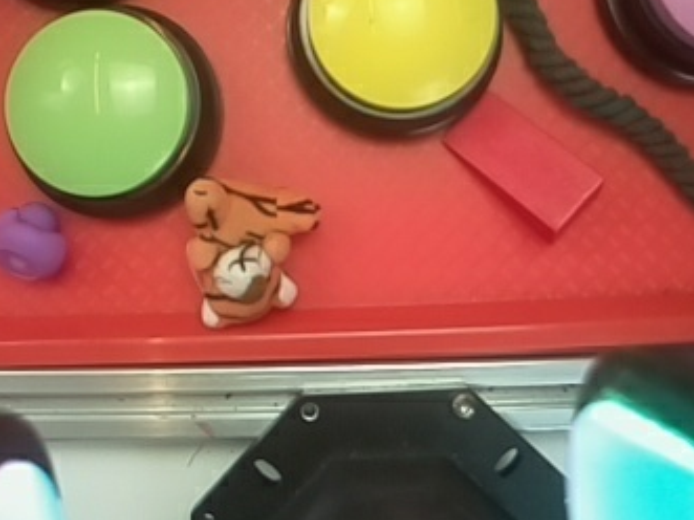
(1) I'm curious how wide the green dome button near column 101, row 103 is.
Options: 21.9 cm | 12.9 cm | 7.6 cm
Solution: 7.6 cm
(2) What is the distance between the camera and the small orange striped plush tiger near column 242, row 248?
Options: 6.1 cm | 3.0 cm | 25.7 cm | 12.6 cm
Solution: 25.7 cm
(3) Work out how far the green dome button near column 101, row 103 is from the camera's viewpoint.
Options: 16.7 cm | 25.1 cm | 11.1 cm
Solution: 25.1 cm
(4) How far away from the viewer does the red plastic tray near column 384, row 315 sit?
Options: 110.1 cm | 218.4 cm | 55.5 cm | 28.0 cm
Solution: 28.0 cm
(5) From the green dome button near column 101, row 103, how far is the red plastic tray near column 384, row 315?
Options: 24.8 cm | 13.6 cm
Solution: 13.6 cm
